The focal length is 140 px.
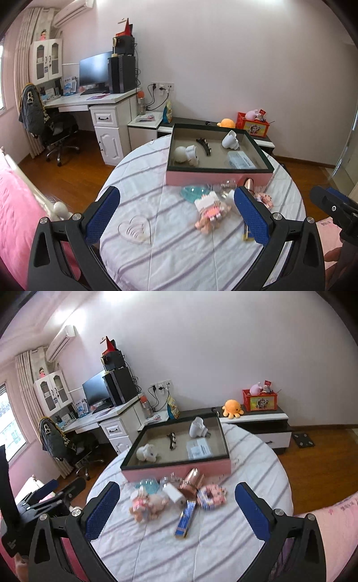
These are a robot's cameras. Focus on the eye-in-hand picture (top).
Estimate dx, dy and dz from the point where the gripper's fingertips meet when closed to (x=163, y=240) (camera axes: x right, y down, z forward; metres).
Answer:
(-0.021, 0.130, 0.073)

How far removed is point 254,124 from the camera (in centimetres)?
120.7

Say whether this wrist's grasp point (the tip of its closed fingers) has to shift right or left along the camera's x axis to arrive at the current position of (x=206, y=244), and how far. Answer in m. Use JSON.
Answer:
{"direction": "right", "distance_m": 0.055}

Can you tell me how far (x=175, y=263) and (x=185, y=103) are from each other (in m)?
1.437

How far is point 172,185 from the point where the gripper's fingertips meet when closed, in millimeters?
196

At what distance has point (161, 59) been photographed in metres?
1.222

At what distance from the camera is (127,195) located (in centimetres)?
28.1

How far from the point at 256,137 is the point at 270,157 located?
3.111ft

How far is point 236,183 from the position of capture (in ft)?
0.999

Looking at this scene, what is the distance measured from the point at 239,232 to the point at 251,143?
0.315 m

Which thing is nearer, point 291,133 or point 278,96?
point 278,96

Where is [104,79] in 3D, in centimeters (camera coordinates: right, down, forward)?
(-79.5, -75.0, 125.0)

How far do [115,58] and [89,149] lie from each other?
3.965 ft

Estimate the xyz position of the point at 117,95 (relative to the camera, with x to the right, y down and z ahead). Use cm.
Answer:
(-51.0, -45.5, 107.4)

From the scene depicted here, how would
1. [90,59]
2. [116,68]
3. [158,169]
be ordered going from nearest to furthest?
[158,169] → [116,68] → [90,59]

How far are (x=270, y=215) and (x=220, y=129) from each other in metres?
0.450

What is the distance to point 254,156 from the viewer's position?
39.4cm

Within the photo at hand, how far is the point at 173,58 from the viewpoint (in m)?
1.203

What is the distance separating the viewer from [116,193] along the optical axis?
3.92 inches

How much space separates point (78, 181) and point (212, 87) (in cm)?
168.4

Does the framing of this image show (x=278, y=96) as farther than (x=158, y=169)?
Yes

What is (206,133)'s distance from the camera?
0.494 m

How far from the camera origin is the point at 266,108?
1.284m

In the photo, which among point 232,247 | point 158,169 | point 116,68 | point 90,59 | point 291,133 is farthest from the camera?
point 291,133

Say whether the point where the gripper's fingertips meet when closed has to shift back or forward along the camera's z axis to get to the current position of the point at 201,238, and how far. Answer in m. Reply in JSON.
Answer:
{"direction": "forward", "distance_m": 0.077}

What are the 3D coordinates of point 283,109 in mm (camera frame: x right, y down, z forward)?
(1294, -460, 1227)

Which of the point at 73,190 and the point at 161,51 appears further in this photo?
the point at 161,51
